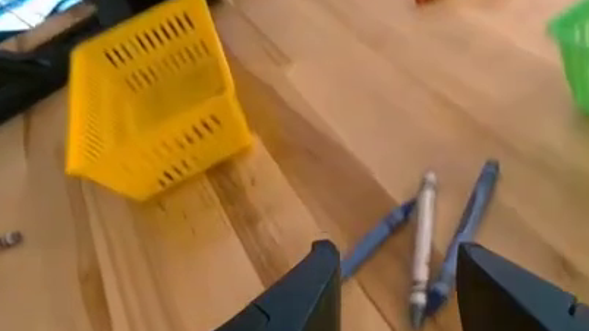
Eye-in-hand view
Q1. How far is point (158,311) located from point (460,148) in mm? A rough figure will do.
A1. 199

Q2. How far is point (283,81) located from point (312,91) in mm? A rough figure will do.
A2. 33

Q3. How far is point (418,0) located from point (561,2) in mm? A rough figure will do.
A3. 108

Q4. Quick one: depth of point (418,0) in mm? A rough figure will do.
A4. 373

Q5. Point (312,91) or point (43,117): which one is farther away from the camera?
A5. point (43,117)

